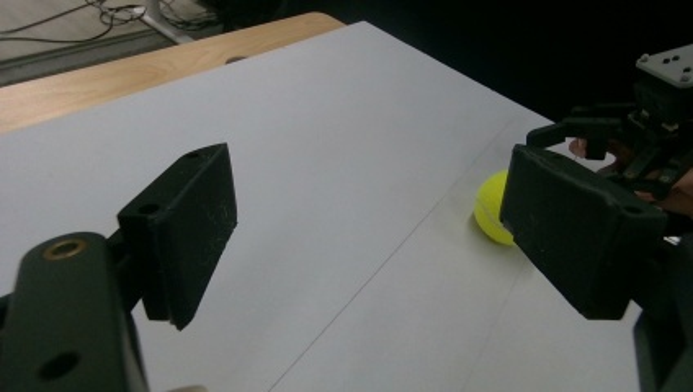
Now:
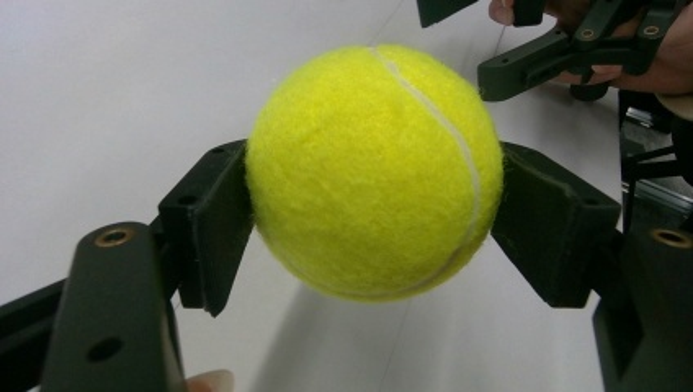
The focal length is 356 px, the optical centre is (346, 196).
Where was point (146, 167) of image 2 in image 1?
[366, 190]
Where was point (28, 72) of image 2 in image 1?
[305, 129]
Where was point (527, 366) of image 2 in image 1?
[578, 348]
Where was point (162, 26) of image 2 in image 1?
[367, 116]
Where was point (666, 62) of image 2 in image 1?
[689, 194]
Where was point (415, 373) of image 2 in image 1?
[511, 329]
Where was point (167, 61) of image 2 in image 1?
[372, 136]
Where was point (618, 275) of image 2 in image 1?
on the gripper
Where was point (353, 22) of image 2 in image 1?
[476, 132]
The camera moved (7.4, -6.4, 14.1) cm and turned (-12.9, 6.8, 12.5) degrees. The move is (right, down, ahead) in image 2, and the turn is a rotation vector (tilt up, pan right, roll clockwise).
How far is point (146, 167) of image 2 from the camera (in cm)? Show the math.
In image 1: (366, 190)
Lens distortion: small
Without the rotation = (366, 190) rotated by (12.9, -6.8, -12.5) degrees = (313, 109)
Shift in x = 313 − 146 = 167 px
Pixels from centre = 313 − 346 = -33 px
Depth = (focal length × move right − pixels from centre × move ahead) / shift = (356 × 7.4 − (-33) × 14.1) / 167 = (2634.4 − (-465.3)) / 167 = 3099.7 / 167 = 18.6 cm
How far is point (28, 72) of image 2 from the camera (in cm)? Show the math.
In image 1: (305, 129)
Lens distortion: small
Without the rotation = (305, 129) rotated by (12.9, -6.8, -12.5) degrees = (233, 55)
Shift in x = 233 − 28 = 205 px
Pixels from centre = 233 − 346 = -113 px
Depth = (focal length × move right − pixels from centre × move ahead) / shift = (356 × 7.4 − (-113) × 14.1) / 205 = (2634.4 − (-1593.3)) / 205 = 4227.7 / 205 = 20.6 cm
